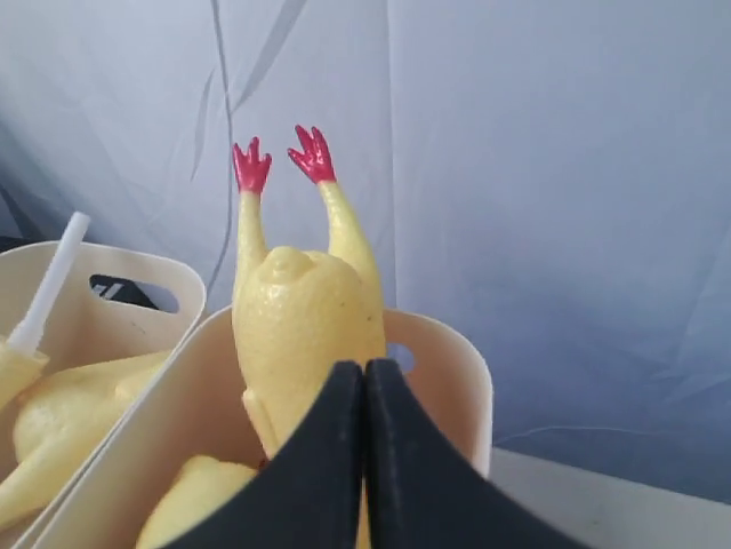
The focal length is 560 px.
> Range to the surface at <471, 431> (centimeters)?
I'd estimate 30.1 centimeters.
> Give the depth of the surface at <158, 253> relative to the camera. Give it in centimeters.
Approximately 66.1 centimeters.
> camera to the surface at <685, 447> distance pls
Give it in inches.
Estimated at 21.1 inches.
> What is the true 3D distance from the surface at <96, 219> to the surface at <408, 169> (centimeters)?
That's roughly 40.8 centimeters.
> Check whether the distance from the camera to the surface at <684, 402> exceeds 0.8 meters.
no
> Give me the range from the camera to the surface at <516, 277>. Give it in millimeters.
About 485 millimeters from the camera.
